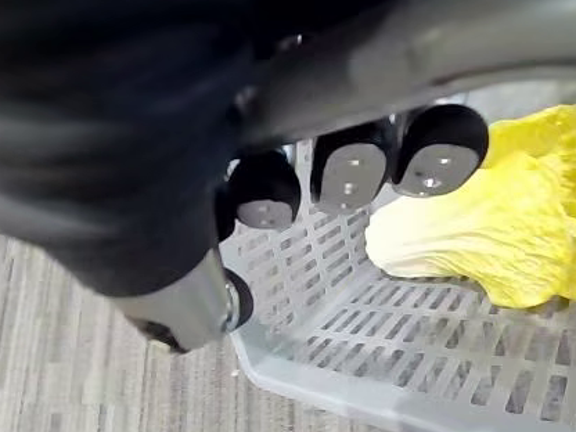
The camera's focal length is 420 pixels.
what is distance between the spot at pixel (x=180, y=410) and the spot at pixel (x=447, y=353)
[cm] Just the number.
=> 65.0
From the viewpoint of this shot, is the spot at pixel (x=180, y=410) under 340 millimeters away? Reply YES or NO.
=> NO.
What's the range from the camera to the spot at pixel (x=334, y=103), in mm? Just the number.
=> 75
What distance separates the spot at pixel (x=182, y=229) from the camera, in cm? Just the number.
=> 7.5
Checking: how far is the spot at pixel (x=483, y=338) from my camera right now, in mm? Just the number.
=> 245
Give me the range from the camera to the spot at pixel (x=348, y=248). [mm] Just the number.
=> 348
